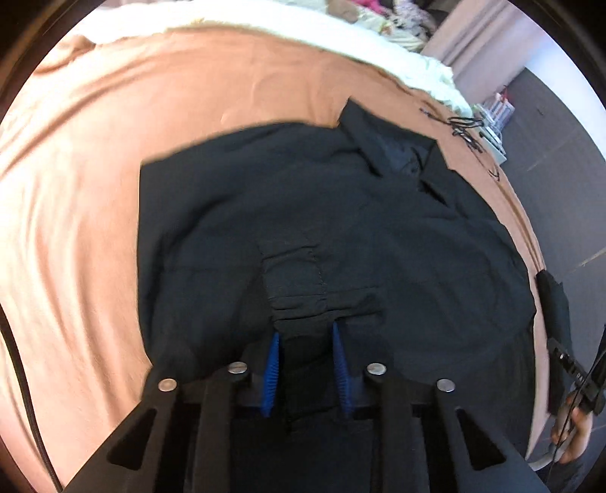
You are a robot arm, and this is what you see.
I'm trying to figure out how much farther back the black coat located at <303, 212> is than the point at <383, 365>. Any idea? about 7.5cm
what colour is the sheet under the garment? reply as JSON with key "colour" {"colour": "peach"}
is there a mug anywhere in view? No, no mug visible
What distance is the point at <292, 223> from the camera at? about 14.9cm
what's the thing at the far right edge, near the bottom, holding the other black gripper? a person's hand
